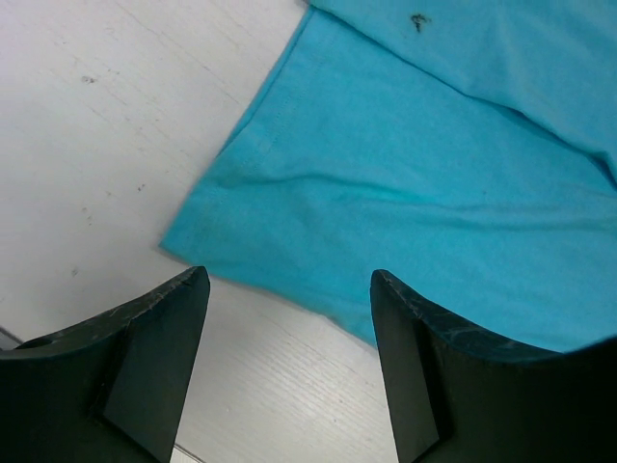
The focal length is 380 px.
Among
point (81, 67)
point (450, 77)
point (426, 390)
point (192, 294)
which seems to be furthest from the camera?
point (450, 77)

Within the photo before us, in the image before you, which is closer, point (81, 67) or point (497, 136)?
point (81, 67)

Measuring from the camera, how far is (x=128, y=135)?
0.207m

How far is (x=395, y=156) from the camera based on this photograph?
228mm

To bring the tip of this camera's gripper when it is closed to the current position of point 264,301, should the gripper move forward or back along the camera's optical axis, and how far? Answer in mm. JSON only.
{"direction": "forward", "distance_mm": 72}

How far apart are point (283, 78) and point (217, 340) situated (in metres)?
0.155

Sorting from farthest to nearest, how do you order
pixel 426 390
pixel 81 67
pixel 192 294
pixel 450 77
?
1. pixel 450 77
2. pixel 81 67
3. pixel 192 294
4. pixel 426 390

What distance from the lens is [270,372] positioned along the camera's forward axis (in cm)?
22.3

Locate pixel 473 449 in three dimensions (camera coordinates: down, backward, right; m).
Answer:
(0.039, -0.067, 0.031)

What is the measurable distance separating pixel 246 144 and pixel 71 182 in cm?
9.7

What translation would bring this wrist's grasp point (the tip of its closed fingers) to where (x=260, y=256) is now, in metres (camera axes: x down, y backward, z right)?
(-0.005, -0.069, -0.018)

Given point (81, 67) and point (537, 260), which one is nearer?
point (81, 67)

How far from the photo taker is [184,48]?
0.690 feet

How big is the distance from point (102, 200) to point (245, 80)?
0.104m

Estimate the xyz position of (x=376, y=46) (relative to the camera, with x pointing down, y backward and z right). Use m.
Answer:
(-0.113, -0.225, 0.045)

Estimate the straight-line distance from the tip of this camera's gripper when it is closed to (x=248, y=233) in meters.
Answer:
0.074

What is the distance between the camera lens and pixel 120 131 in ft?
0.678

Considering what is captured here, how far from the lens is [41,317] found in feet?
0.670

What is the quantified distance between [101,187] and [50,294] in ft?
0.212

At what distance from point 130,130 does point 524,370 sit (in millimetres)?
215

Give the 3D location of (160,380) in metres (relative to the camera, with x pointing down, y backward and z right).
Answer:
(0.040, -0.105, -0.039)

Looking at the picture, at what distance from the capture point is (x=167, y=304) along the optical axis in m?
0.110

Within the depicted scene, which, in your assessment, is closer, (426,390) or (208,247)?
(426,390)

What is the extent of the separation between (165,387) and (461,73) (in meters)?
0.233

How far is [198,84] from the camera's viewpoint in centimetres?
21.2

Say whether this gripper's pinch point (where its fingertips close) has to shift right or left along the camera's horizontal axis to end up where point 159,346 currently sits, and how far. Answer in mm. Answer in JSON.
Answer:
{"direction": "left", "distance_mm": 34}

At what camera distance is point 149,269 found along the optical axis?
211 millimetres
